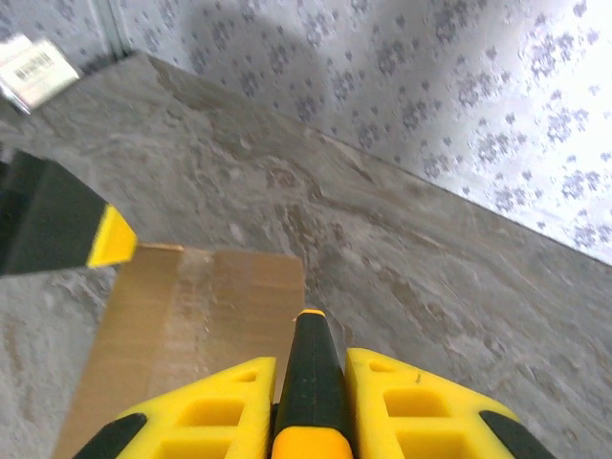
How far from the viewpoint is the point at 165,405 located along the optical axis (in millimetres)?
68

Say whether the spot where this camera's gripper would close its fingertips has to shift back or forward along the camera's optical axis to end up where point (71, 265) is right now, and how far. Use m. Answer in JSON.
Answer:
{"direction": "forward", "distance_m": 0.094}

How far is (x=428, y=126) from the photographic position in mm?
536

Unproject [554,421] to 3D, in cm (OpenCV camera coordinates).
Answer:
(26.0, 20.1, 38.9)

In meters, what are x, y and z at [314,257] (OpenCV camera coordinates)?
(0.009, 0.036, 0.485)

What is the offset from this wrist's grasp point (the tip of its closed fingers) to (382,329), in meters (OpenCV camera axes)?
(0.086, 0.080, 0.340)

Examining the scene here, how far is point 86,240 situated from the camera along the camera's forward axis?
19.3cm

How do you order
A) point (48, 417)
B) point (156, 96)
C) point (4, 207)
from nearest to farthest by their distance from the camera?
point (4, 207)
point (48, 417)
point (156, 96)

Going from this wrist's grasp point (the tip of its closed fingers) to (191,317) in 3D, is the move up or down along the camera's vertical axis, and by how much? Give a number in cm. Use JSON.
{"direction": "down", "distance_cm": 2.2}

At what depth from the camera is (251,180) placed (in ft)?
1.832

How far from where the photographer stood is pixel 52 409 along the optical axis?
0.349 meters

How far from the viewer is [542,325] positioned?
18.00 inches

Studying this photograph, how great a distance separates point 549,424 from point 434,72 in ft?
1.405

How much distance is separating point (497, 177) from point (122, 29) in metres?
0.738

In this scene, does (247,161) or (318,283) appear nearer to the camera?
(318,283)

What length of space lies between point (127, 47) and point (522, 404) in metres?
0.893

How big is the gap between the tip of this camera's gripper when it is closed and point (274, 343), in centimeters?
15.2

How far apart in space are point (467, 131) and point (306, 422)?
523 millimetres

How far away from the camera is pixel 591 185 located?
0.473 metres

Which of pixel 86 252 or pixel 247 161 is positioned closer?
pixel 86 252

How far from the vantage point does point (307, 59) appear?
22.29 inches

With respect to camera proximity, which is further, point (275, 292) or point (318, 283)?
point (318, 283)

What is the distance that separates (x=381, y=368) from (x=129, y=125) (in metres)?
0.639

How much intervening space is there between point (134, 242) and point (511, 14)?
442 mm

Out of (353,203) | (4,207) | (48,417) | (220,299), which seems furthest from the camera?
(353,203)

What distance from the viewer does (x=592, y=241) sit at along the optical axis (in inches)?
20.48

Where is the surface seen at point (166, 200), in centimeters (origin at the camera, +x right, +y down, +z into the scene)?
(-19.5, -4.1, 51.8)
